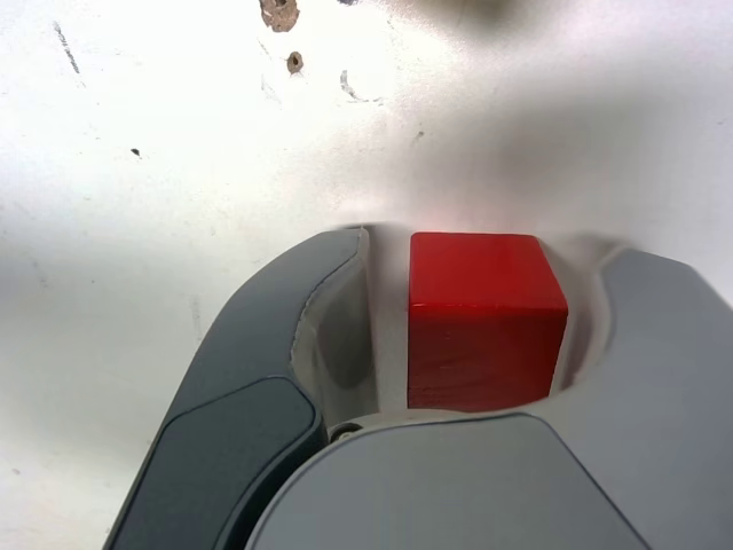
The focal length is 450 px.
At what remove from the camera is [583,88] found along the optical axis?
12.0 cm

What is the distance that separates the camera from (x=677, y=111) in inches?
4.75

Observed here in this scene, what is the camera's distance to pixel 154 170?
0.145 metres

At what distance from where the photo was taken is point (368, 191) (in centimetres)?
14.2

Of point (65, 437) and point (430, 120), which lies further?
point (65, 437)

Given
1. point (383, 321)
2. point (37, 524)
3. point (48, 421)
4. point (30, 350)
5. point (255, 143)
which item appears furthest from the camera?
point (37, 524)

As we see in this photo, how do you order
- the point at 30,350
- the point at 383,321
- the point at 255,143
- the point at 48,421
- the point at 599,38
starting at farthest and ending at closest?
the point at 48,421, the point at 30,350, the point at 383,321, the point at 255,143, the point at 599,38

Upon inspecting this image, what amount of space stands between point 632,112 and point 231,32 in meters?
0.112

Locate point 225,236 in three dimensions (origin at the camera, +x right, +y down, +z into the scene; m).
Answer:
(-0.048, -0.014, 0.155)

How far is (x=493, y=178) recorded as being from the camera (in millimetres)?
135

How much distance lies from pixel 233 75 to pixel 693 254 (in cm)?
15.2

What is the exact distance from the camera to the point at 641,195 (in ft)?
0.438

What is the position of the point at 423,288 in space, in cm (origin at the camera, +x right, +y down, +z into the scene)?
(1.6, 0.3, 12.0)

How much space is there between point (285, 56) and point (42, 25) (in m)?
0.070

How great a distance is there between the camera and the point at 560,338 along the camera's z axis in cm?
11.5

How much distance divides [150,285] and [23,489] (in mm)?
188

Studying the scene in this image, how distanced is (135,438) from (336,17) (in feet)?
0.689

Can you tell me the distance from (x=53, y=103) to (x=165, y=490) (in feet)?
0.432

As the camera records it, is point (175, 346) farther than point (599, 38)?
Yes

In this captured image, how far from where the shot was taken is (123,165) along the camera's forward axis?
145mm

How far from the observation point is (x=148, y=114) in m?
0.136

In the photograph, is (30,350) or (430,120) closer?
(430,120)

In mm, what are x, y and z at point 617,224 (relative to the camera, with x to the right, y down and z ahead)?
(80, -16, 139)
